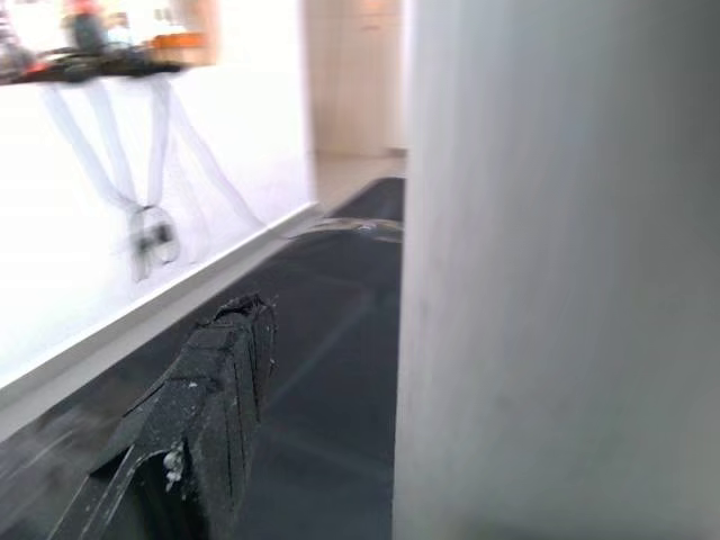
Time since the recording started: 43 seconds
Q: Which one is more in the foreground, the spot at column 539, row 281 or the spot at column 156, row 404?
A: the spot at column 539, row 281
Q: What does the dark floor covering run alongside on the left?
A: It runs alongside a white wall with a baseboard at its foot.
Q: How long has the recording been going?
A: The recording has been going for 43 seconds.
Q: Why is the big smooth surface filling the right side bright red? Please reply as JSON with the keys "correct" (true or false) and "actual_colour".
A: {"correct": false, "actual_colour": "grey"}
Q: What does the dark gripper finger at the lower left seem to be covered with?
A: Worn black tape or rubber
